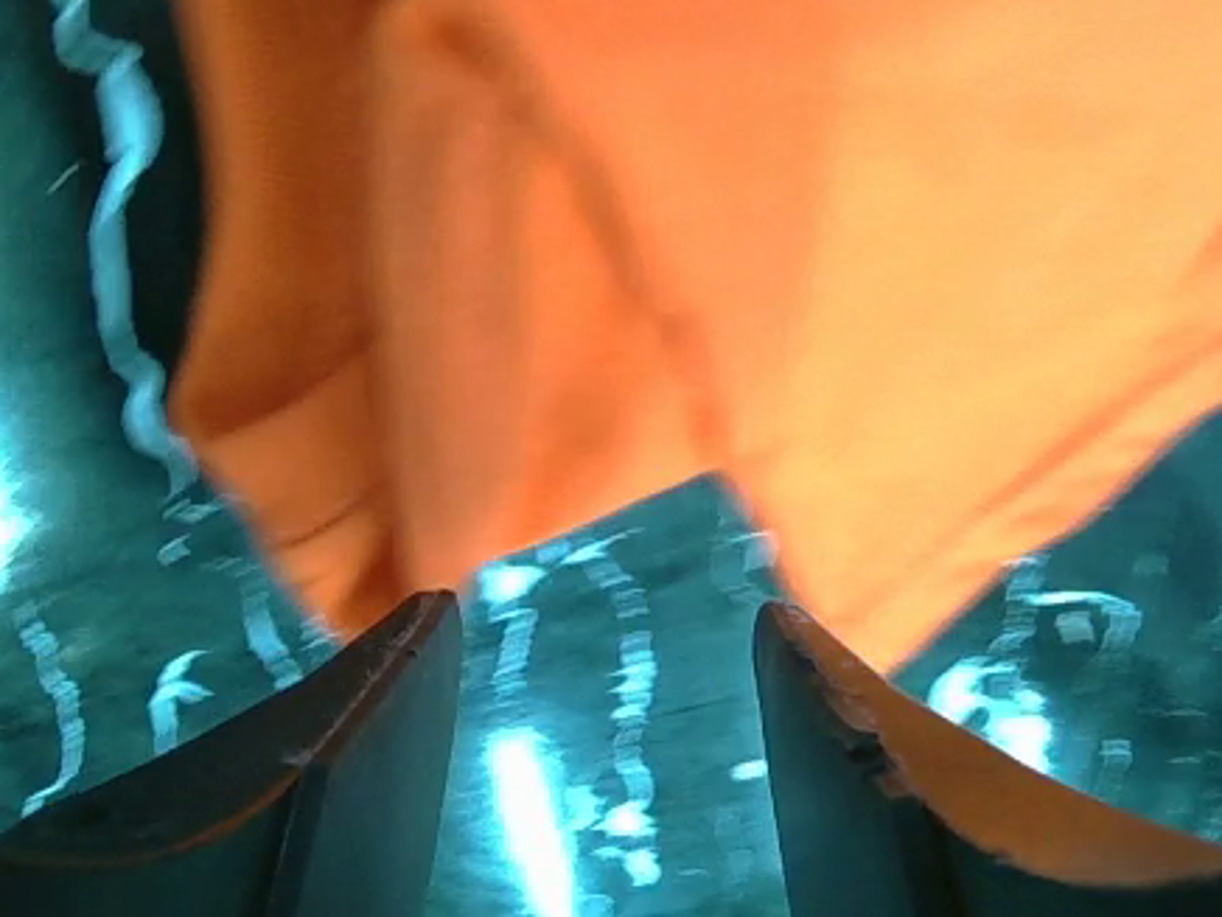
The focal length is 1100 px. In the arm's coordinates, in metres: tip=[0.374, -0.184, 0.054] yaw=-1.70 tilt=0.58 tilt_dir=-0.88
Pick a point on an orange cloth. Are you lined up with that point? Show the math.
Orange cloth: at (875, 161)
Spot straight below the gripper: (518, 510)
Error right in the image ≈ 0.055 m
Error up in the image ≈ 0.053 m
Image right, in the arm's axes = (cos(yaw), sin(yaw)) = (cos(-1.70), sin(-1.70)) = (-0.129, -0.992)
Image up, in the arm's axes = (-sin(yaw), cos(yaw)) = (0.992, -0.129)
Move = error right × image right + error up × image up = 0.055 × (-0.129, -0.992) + 0.053 × (0.992, -0.129) = (0.045, -0.061) m
Goal = tip + move = (0.374, -0.184) + (0.045, -0.061) = (0.419, -0.245) m
Distance to move = √(0.045² + (-0.061)²) = 0.076 m
Lined up (within 0.02 m)? 0.076 ≥ 0.02, so no
